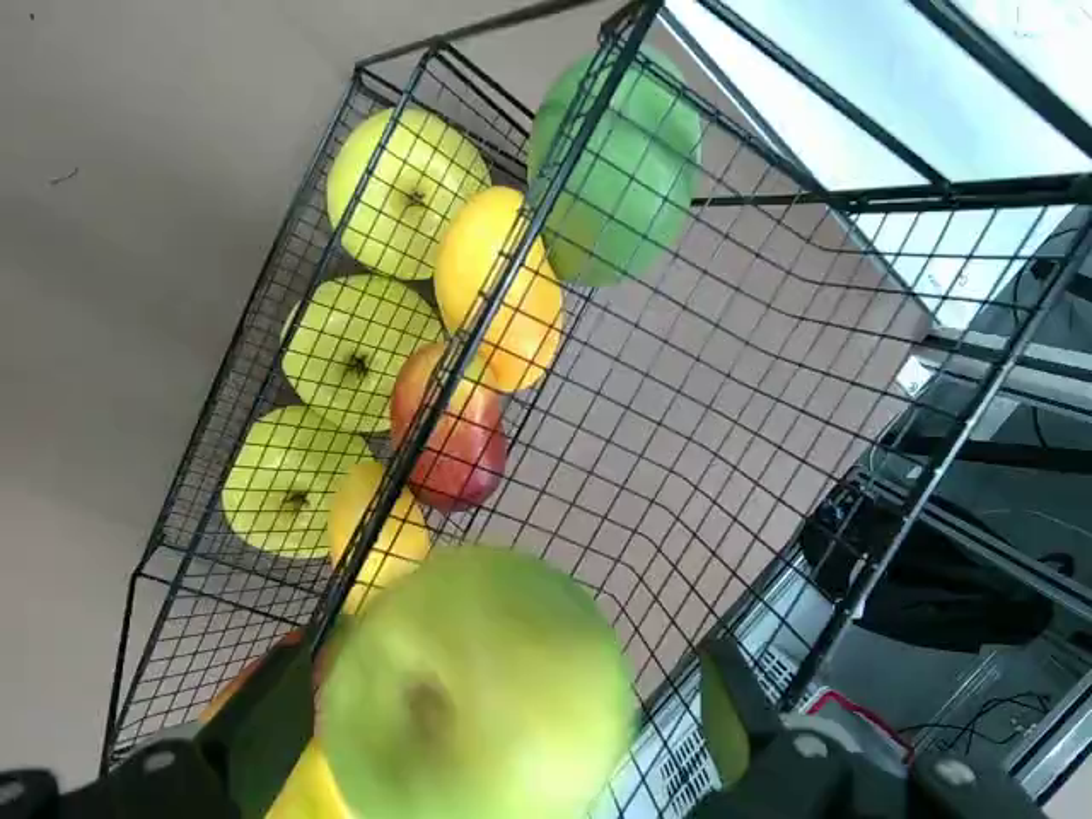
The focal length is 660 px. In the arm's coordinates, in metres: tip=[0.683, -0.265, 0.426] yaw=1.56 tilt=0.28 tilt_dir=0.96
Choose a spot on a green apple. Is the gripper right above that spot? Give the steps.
Green apple: pixel (478, 690)
Spot straight below the gripper: (512, 643)
Error right in the picture: about -0.009 m
Error up in the picture: about -0.002 m
Picture right, in the arm's axes = (cos(yaw), sin(yaw)) = (cos(1.56), sin(1.56)) = (0.011, 1.000)
Picture up, in the arm's axes = (-sin(yaw), cos(yaw)) = (-1.000, 0.011)
Move = error right * picture right + error up * picture up = -0.009 * (0.011, 1.000) + (-0.002) * (-1.000, 0.011) = (0.002, -0.009) m
Target = tip + move = (0.683, -0.265) + (0.002, -0.009) = (0.685, -0.274) m
Distance to move = sqrt(0.002^2 + (-0.009)^2) = 0.009 m
Lined up (within 0.02 m)? 0.009 < 0.02, so yes
